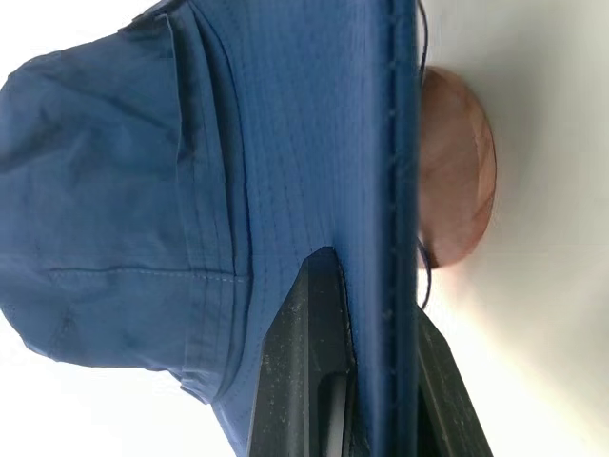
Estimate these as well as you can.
What depth does the camera see the surface at (339, 318) at in millimetres? Reply in plain English.
About 68mm.
What is the distance between the surface at (429, 123) and the surface at (274, 264), measured point to point in millimetres? Reply in plain English.
My estimate is 158mm.
500mm: is the surface at (12, 135) farther than that from the camera?
no
Which sits closer to the camera, the surface at (24, 192) or the surface at (274, 264), in this frame? Reply in plain English.
The surface at (274, 264) sits closer.
is the surface at (464, 288) further away than 100mm from cam
yes
From where this photo was taken, how far away is the surface at (429, 123) in millimetres? Reply in plain English.
Around 234mm.
